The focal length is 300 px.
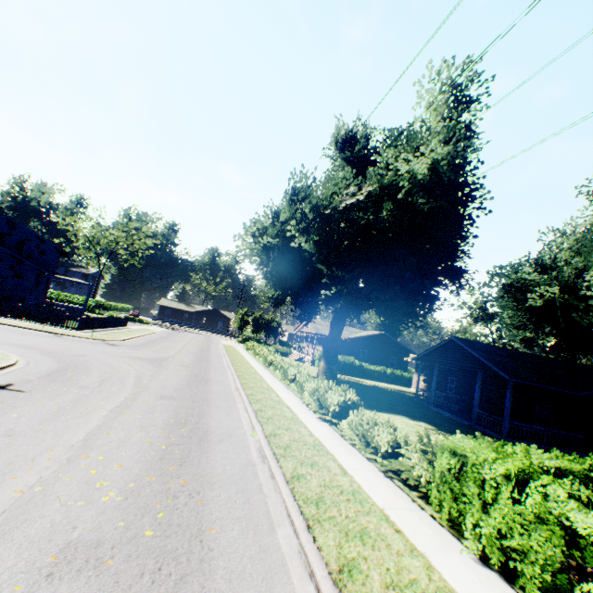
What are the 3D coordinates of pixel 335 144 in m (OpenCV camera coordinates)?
(3.25, -12.59, 24.50)

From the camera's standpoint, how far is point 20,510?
168 inches

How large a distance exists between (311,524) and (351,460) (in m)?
3.78

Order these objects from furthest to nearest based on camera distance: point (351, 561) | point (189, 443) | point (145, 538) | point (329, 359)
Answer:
point (329, 359) → point (189, 443) → point (351, 561) → point (145, 538)

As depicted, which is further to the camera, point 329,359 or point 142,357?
point 329,359

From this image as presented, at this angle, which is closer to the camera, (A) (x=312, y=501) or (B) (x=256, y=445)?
(A) (x=312, y=501)

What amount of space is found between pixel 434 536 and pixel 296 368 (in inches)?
582

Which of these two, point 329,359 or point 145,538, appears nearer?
point 145,538

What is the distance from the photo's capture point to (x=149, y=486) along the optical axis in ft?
18.1

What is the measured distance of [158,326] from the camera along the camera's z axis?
5328 centimetres

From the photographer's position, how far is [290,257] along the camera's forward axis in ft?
78.9

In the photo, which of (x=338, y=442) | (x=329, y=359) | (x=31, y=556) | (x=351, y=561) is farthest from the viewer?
(x=329, y=359)

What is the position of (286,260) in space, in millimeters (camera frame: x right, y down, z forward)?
(-799, -2929, 24344)

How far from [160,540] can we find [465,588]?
4617 millimetres

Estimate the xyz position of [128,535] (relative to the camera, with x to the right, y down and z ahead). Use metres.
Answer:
(-2.41, 3.43, 4.26)

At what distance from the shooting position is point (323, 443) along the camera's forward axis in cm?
970

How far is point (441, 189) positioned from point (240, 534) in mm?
18196

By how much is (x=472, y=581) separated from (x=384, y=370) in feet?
120

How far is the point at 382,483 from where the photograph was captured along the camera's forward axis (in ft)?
25.0

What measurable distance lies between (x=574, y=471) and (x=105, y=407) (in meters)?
12.4

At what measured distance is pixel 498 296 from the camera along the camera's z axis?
33.7 meters

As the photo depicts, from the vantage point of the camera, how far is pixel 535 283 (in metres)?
30.4

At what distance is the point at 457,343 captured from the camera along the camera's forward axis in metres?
22.5
